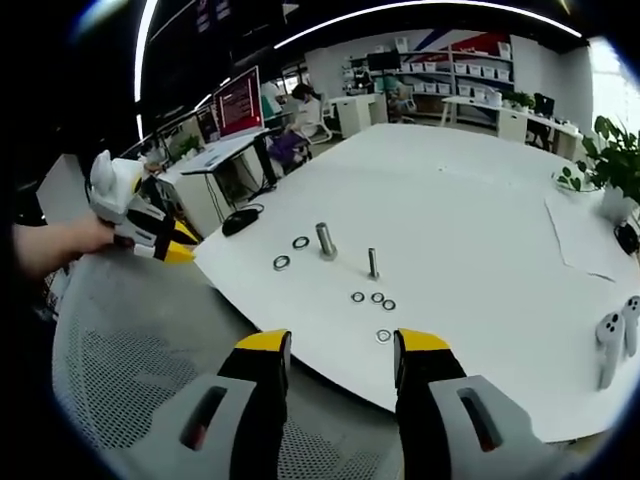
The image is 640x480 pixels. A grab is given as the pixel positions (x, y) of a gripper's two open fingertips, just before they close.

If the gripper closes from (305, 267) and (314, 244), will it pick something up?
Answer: No

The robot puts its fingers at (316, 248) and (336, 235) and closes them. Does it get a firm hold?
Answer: Yes

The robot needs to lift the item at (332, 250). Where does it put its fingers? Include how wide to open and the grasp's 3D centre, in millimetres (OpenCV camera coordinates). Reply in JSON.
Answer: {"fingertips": [[315, 241], [335, 237]], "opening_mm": 35, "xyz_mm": [-15, 1, 356]}

